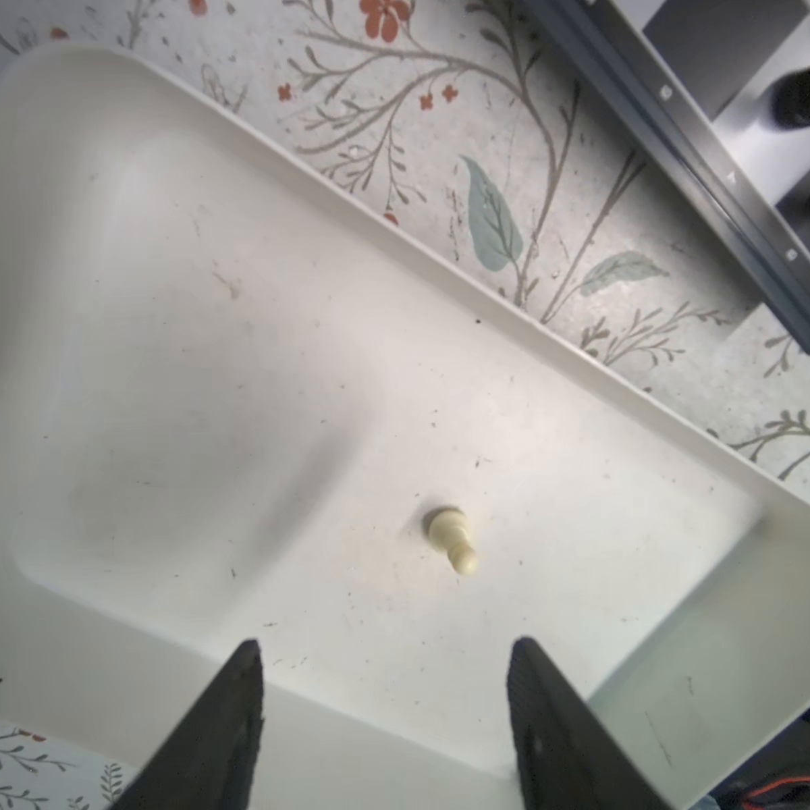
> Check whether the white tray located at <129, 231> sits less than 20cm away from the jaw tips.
yes
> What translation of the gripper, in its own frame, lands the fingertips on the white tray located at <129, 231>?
7.3cm to the left, then 7.1cm up, then 8.1cm forward
